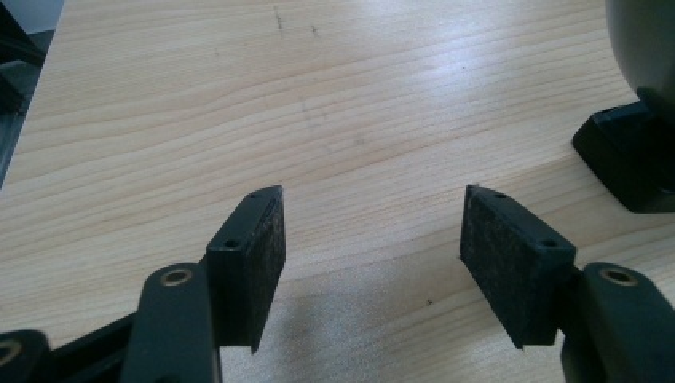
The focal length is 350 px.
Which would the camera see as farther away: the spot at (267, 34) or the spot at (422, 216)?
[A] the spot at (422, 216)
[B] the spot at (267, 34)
B

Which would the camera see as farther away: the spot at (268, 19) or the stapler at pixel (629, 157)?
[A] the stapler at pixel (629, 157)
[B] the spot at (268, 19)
B

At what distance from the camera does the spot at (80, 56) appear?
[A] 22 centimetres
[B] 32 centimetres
A

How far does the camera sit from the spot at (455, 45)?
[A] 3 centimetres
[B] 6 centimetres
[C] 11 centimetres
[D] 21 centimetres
D

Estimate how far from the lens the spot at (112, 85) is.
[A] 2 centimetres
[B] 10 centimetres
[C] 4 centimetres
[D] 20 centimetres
D

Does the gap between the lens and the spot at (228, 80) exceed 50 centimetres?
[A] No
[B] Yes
A

